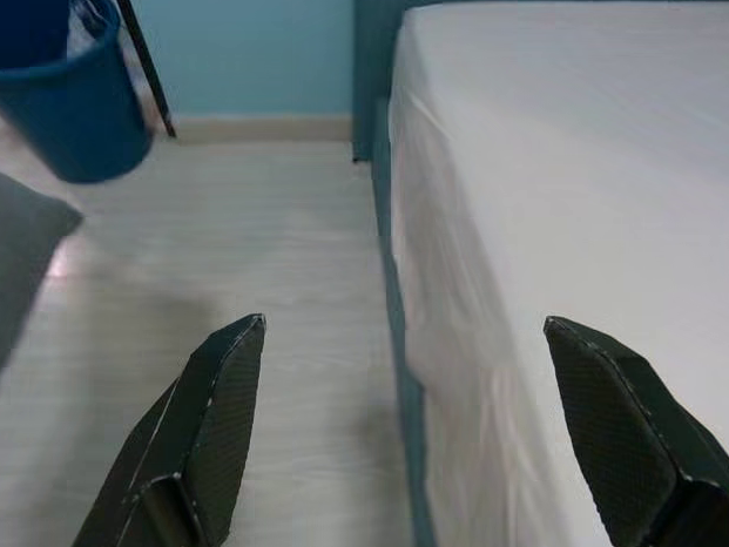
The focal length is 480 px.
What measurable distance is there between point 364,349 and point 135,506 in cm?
78.2

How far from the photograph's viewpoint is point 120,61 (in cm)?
86.6

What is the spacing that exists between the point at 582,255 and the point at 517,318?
0.092 m

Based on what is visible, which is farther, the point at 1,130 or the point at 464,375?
the point at 1,130

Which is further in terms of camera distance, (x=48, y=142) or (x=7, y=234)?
(x=48, y=142)

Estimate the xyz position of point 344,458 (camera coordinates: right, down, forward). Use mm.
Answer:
(-31, 291, 753)

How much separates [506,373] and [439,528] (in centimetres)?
20.8

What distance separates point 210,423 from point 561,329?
0.247 feet

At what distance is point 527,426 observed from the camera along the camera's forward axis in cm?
33.3

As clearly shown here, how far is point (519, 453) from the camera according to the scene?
0.333 metres

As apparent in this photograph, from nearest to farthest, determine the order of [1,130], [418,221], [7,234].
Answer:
[7,234], [418,221], [1,130]

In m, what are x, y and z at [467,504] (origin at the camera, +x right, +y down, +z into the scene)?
(0.088, 0.195, 0.403)

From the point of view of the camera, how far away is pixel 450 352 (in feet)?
1.525

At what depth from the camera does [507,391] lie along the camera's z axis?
1.186 feet

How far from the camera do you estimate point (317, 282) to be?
88.8cm

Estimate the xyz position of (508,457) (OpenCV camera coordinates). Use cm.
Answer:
(10.5, 13.3, 34.4)

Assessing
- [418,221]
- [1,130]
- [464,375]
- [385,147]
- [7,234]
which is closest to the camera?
[7,234]

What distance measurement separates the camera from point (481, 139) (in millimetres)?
520

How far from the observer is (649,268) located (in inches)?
15.87

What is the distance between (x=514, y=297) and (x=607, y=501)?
1.035 feet

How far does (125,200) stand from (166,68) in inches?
10.58

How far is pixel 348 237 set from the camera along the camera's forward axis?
37.30 inches

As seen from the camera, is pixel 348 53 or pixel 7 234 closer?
pixel 7 234
